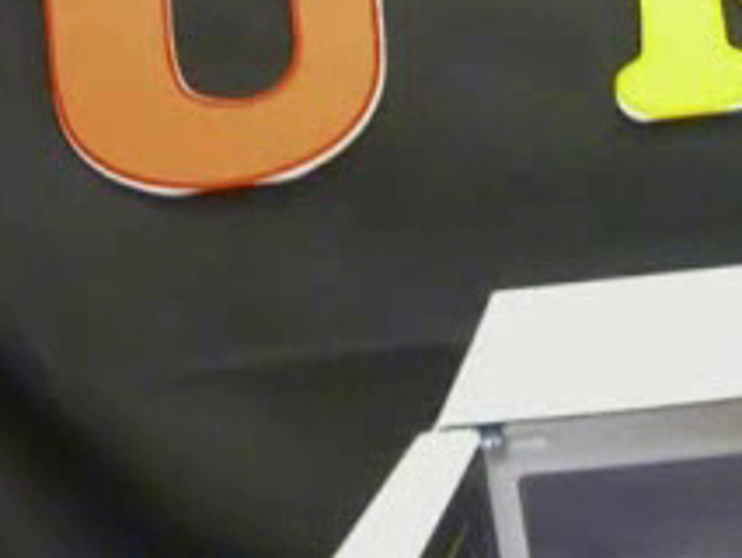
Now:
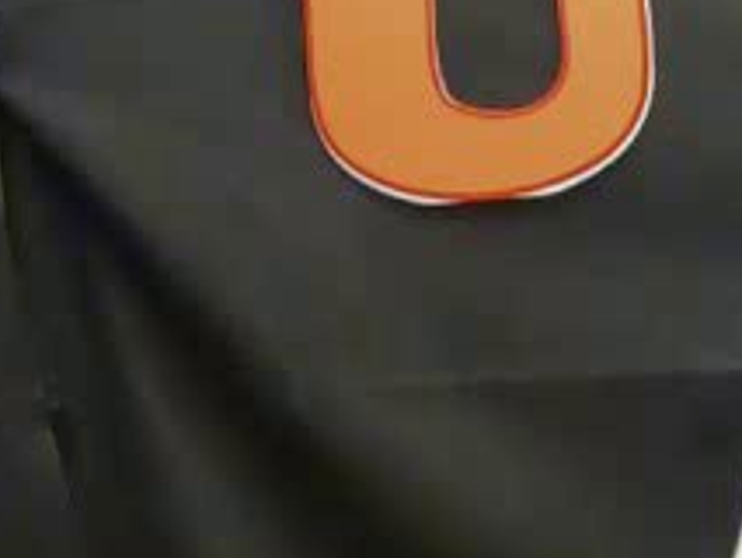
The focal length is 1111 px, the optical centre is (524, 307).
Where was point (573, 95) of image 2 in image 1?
[307, 80]
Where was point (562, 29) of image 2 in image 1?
[295, 16]
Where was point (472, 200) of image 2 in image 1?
[213, 188]
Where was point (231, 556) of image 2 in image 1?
[13, 551]
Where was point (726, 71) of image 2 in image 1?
[461, 49]
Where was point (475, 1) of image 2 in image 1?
out of view
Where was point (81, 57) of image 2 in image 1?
out of view
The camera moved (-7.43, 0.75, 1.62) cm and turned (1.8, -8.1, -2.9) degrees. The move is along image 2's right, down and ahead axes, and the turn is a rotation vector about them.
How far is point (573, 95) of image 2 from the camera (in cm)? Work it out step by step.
In image 1: (307, 80)
Lens distortion: too large to triangulate
Estimated depth ≈ 78.9 cm
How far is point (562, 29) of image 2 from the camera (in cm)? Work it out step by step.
In image 1: (295, 16)
Lens distortion: too large to triangulate
Estimated depth ≈ 78.4 cm
